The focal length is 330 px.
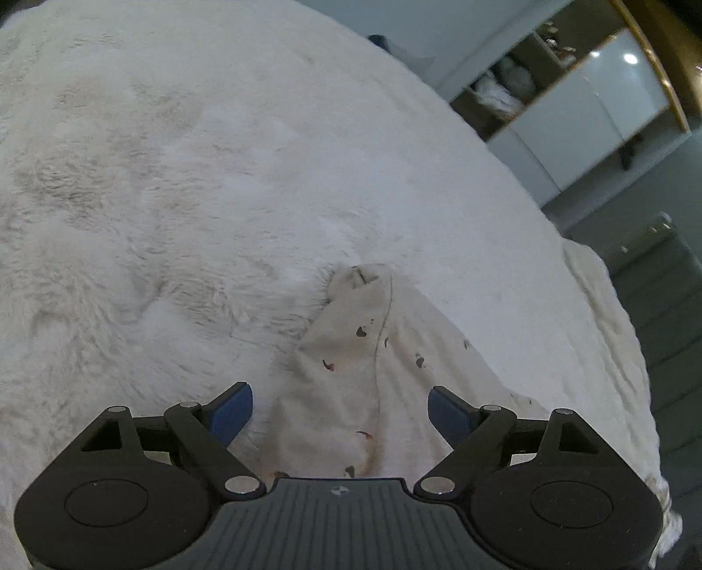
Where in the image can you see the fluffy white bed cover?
[198, 176]

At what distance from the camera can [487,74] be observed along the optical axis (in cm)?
151.7

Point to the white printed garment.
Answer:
(386, 364)

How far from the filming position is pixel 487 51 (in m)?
1.43

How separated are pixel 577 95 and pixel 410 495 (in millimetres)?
2278

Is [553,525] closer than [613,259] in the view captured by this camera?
Yes

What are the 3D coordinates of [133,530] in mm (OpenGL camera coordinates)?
(-38, -40, -40)

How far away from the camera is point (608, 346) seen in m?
0.84

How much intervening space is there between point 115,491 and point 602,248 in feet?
6.61

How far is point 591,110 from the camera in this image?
1.30 metres

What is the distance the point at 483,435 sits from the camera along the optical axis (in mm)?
78

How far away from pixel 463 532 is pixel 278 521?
3.3cm

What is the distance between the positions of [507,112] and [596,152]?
658 mm

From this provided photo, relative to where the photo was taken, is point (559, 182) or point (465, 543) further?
point (559, 182)

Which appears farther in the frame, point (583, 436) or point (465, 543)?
point (583, 436)

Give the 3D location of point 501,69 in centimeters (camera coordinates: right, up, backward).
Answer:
(97.6, 148.4, -145.0)

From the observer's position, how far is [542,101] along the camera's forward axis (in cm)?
140.8

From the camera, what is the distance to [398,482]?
6.0cm

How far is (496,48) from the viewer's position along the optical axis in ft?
4.56
